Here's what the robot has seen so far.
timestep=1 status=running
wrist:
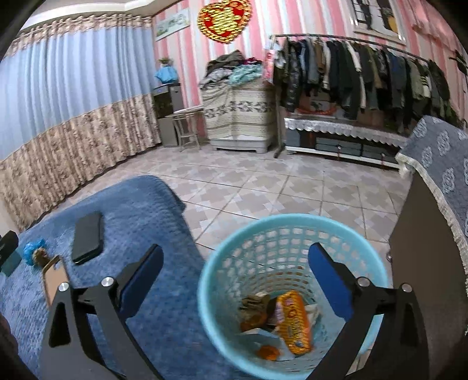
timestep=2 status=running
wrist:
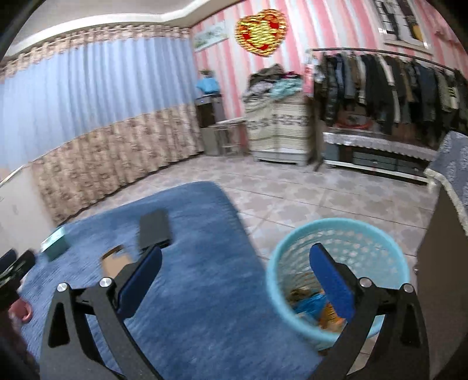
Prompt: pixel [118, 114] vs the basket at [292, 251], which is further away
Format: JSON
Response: {"value": "pixel [118, 114]"}

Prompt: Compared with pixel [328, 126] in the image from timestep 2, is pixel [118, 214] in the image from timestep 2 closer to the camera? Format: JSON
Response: {"value": true}

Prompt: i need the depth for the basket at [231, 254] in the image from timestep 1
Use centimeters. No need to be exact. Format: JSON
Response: {"value_cm": 25}

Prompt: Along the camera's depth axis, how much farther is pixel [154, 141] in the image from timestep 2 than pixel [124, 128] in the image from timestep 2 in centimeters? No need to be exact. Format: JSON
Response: {"value_cm": 43}

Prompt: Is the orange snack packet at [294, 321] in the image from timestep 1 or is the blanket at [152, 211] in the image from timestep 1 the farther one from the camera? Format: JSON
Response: {"value": "blanket"}

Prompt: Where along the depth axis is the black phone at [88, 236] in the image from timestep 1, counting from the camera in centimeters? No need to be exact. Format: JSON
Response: {"value_cm": 26}

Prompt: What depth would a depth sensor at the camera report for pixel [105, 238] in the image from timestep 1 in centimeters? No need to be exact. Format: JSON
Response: {"value_cm": 27}

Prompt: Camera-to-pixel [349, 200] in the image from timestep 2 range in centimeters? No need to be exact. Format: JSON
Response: {"value_cm": 120}

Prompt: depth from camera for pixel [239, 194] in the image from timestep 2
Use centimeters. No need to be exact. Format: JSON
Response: {"value_cm": 159}

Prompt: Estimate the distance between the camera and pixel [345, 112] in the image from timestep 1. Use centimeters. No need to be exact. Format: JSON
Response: {"value_cm": 162}

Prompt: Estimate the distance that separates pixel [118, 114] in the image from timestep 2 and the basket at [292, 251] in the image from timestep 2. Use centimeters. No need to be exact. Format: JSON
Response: {"value_cm": 265}

